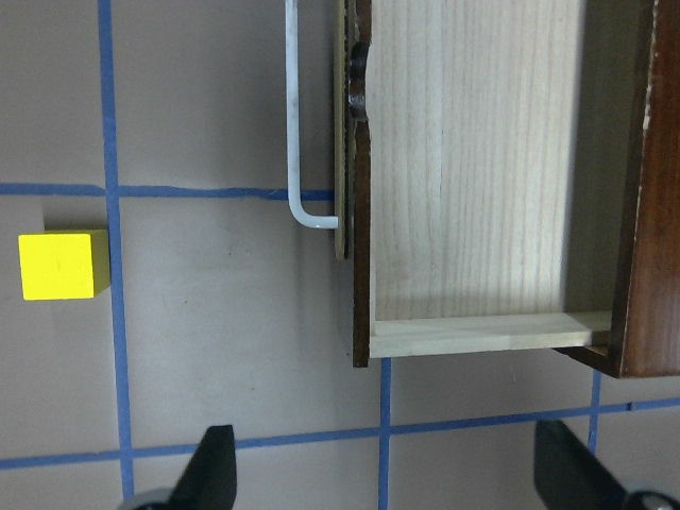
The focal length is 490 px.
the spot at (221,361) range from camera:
46.0 cm
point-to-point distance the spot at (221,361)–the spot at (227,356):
0.8 cm
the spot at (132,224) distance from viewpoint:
42.9 cm
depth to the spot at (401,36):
32.5 cm
